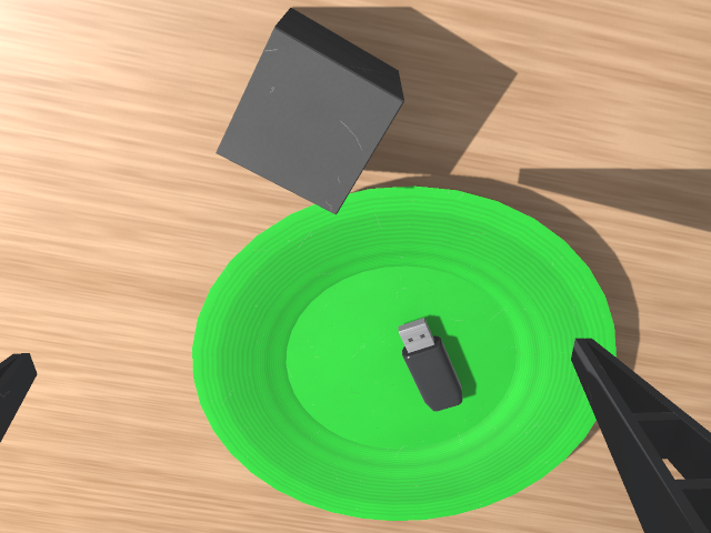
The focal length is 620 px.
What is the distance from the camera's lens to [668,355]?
0.912ft

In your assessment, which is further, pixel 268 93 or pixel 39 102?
pixel 39 102

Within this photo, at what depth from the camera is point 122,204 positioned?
0.806 feet

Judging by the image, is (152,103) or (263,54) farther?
(152,103)

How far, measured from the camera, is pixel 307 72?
0.178m

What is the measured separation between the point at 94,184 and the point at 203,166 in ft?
0.145

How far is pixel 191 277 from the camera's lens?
26.2cm

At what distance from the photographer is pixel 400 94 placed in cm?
18.6

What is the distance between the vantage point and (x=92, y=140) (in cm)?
23.3

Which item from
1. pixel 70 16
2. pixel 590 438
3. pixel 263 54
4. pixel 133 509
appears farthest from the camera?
pixel 133 509

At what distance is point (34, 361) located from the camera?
0.936 feet

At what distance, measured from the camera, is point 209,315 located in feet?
0.833

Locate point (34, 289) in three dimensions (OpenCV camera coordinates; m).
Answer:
(-0.137, 0.010, 0.266)

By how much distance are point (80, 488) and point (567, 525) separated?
0.852 ft

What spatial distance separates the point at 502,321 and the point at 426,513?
0.113m

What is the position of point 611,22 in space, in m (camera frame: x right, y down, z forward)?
(0.086, -0.082, 0.210)

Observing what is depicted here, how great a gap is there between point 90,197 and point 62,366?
9.0cm
